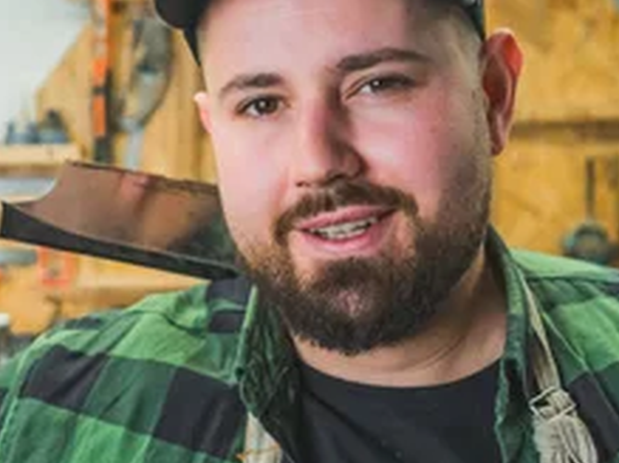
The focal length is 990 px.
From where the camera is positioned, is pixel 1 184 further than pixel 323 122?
Yes

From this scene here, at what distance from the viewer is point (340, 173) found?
0.91 m

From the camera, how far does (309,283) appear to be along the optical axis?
0.94 m

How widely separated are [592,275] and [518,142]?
50.5 inches

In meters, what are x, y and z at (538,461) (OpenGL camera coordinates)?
(0.21, -0.21, -0.96)

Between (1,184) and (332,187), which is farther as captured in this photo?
(1,184)

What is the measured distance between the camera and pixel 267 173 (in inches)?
37.0

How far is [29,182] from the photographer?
2.24 meters

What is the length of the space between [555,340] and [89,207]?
0.50 metres

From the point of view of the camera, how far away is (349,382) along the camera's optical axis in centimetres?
101

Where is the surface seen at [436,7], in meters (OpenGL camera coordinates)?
(0.11, 0.20, -0.96)

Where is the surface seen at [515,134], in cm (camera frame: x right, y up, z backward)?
(46, 22, -244)

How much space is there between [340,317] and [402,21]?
0.27 m

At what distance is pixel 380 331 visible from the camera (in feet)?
3.11

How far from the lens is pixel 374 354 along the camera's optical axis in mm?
1003

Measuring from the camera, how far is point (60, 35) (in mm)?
2271

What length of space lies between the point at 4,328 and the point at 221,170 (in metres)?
1.31

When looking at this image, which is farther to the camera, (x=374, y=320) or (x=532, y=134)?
(x=532, y=134)

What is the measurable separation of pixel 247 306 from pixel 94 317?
0.19 metres

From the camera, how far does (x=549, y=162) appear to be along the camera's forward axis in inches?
97.0

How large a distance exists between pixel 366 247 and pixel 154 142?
4.49 ft
